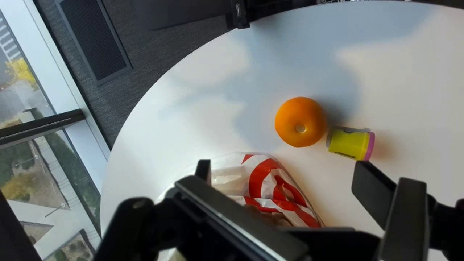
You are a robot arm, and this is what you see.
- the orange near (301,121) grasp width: 7.3cm
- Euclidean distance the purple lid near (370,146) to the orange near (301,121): 9.9cm
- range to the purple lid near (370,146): 36.4cm
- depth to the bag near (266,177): 41.5cm
